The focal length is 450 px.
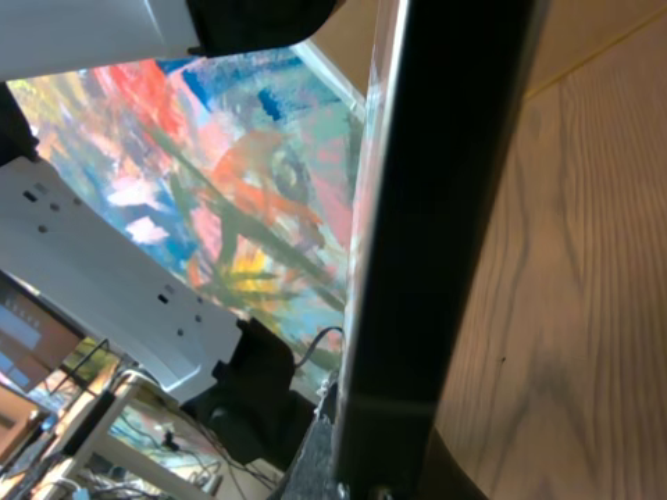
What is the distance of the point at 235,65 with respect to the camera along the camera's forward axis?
85.1cm

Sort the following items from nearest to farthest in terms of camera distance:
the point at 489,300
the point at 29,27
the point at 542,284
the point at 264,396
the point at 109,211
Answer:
1. the point at 29,27
2. the point at 264,396
3. the point at 542,284
4. the point at 489,300
5. the point at 109,211

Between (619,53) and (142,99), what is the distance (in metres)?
0.895

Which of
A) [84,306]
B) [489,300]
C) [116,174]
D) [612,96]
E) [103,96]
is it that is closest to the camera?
[84,306]

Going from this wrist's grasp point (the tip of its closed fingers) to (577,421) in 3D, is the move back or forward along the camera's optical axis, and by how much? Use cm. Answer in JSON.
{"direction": "forward", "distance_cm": 18.8}

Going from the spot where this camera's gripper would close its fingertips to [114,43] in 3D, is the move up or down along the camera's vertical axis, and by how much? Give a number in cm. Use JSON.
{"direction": "up", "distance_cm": 12.3}

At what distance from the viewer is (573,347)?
0.322 m

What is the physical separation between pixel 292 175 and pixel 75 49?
2.575 feet

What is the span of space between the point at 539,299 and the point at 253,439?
0.264 metres

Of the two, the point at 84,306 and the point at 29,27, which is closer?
the point at 29,27

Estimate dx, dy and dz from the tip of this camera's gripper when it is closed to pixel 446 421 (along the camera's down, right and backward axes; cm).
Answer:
(10.9, 9.0, -27.6)

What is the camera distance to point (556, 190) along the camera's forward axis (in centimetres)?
46.5

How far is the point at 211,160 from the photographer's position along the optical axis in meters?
1.039

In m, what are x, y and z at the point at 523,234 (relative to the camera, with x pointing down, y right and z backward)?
(-0.017, 0.198, -0.459)

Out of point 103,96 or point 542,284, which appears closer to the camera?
point 542,284

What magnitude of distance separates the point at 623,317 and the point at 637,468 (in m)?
0.107

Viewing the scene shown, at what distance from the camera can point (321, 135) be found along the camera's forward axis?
88.6cm

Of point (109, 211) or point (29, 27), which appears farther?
point (109, 211)

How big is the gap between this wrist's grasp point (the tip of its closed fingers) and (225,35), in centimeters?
15.5

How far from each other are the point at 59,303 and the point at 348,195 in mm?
710

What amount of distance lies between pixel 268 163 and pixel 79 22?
796mm

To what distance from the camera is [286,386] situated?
377 mm

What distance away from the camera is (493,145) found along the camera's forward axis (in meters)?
0.039

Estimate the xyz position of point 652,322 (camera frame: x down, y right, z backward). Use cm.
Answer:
(4.9, 21.3, -28.8)

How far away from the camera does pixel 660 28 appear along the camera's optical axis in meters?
0.520

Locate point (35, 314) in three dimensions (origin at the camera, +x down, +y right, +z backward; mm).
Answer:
(221, -1014, -1583)

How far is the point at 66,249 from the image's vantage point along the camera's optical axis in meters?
0.293
